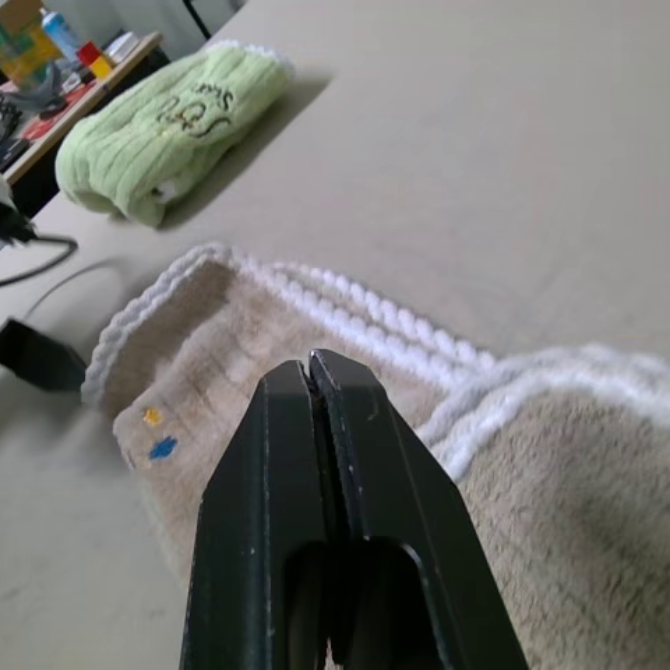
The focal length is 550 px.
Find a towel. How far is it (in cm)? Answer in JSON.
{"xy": [138, 154], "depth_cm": 35.7}
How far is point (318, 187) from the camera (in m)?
0.294
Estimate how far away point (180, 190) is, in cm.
36.8
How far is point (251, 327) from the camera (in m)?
0.228
